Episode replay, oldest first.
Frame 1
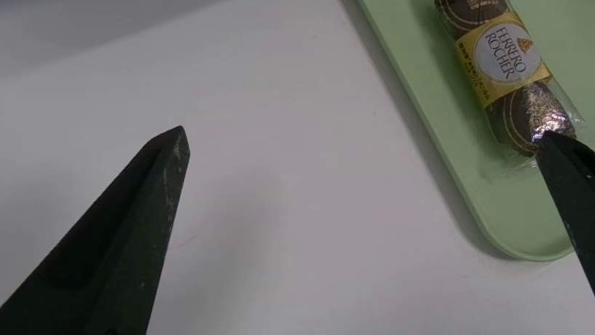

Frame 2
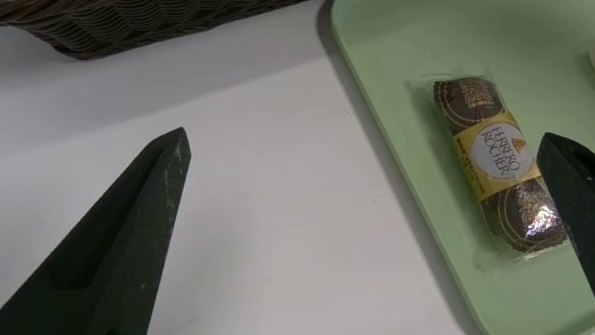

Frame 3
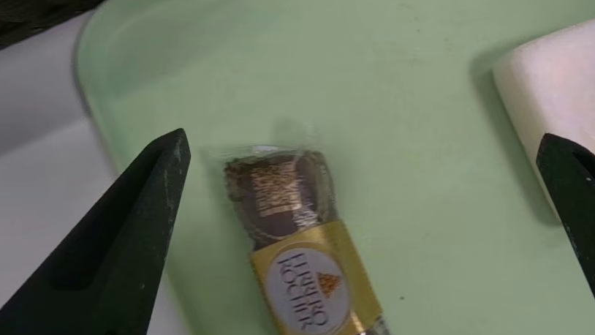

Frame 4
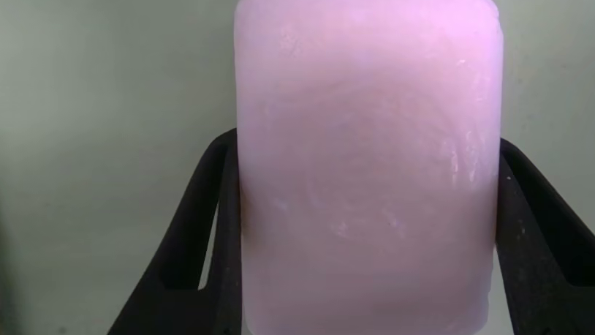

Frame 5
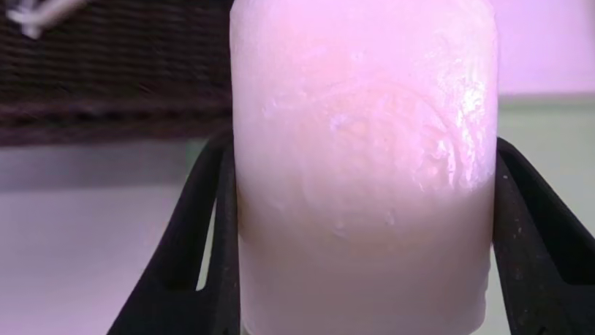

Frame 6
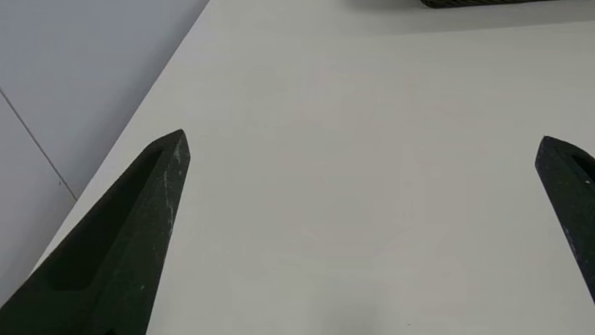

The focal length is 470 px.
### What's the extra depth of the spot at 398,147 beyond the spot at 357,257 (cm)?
6.1 cm

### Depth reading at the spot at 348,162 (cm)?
32.1 cm

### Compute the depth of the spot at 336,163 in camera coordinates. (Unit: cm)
32.4 cm

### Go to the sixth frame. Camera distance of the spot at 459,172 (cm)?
29.7 cm

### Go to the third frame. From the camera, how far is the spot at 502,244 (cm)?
21.3 cm

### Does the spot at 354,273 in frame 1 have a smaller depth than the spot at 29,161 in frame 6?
yes

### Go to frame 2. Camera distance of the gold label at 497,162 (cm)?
26.7 cm

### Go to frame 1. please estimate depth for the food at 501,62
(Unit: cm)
25.2 cm

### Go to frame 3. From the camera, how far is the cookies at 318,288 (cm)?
17.6 cm

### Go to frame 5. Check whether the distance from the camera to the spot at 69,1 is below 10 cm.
no

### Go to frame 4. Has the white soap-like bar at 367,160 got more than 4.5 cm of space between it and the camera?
yes

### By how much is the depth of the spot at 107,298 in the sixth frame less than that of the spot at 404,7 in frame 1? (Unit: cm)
21.6 cm

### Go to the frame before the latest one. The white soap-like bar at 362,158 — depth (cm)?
11.1 cm

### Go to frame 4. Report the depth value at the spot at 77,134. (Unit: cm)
14.5 cm

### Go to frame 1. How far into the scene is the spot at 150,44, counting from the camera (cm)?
28.7 cm

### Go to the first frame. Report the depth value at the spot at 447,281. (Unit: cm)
25.4 cm

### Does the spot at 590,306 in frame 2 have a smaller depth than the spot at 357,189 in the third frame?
no

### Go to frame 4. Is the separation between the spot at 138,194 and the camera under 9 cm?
no

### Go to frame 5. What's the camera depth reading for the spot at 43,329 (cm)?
27.1 cm

